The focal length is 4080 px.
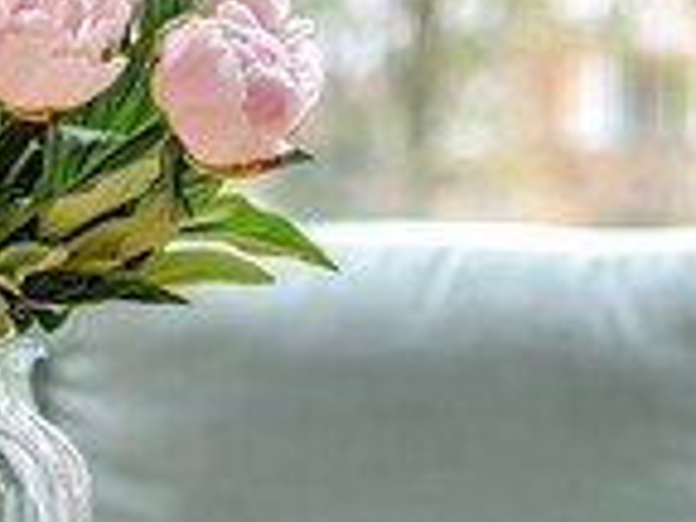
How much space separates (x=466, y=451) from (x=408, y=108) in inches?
19.2

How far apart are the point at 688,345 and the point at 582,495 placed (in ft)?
0.53

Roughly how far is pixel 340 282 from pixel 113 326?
19 cm

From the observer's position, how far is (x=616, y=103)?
3612mm

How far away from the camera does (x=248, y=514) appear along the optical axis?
318 cm

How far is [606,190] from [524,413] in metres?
0.45

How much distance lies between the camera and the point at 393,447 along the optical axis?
10.5 ft

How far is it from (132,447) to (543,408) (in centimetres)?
33

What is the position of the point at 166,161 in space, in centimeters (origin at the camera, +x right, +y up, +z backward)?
(-8, 4, -185)

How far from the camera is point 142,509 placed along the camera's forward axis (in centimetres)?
319

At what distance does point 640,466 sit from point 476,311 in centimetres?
18

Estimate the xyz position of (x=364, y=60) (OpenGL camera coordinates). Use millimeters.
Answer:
(15, 176, -3588)

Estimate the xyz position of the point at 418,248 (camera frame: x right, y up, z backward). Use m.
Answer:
(0.06, 0.01, -3.33)

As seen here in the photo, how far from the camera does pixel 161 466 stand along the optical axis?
3.20m

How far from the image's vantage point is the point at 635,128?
3.61 meters

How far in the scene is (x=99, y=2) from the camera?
1.78 meters

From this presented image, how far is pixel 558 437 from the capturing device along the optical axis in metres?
3.22

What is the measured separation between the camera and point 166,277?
1.88 m
